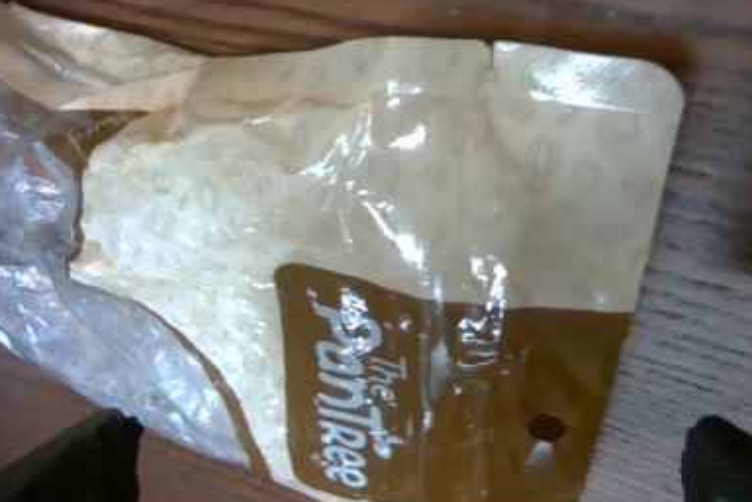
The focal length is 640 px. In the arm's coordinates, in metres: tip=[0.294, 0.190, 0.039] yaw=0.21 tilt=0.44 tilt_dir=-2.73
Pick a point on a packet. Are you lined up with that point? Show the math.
Packet: pixel (363, 206)
Where the gripper would land: (487, 338)
Gap right in the image ≈ -0.023 m
Gap up in the image ≈ 0.024 m
Image right, in the arm's axes = (cos(yaw), sin(yaw)) = (cos(0.21), sin(0.21)) = (0.978, 0.208)
Image up, in the arm's axes = (-sin(yaw), cos(yaw)) = (-0.208, 0.978)
Move = gap right × image right + gap up × image up = -0.023 × (0.978, 0.208) + 0.024 × (-0.208, 0.978) = (-0.027, 0.019) m
New position = tip + move = (0.294, 0.190) + (-0.027, 0.019) = (0.267, 0.209) m
Length of the move = √((-0.027)² + 0.019²) = 0.033 m
Lined up (within 0.02 m)? 0.033 ≥ 0.02, so no
